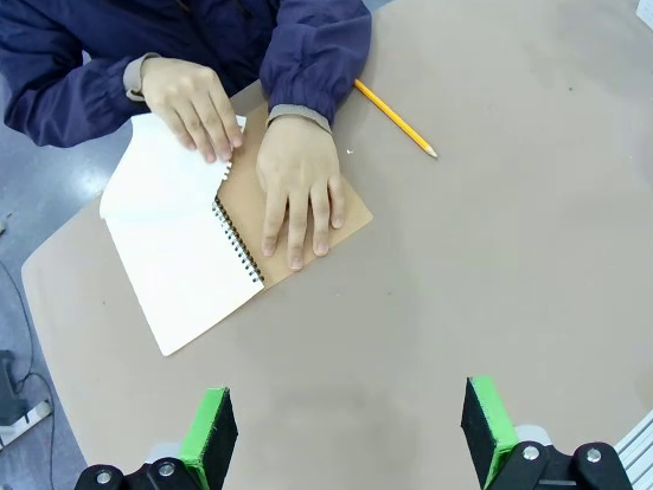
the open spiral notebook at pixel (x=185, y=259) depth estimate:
47 centimeters.
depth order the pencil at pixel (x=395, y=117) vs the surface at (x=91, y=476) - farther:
The pencil at pixel (x=395, y=117).
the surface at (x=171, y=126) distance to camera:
42 centimeters.
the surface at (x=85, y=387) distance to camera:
45 centimeters.
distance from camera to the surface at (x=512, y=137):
44 centimeters.
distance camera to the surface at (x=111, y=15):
43 centimeters.
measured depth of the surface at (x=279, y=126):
43 centimeters.
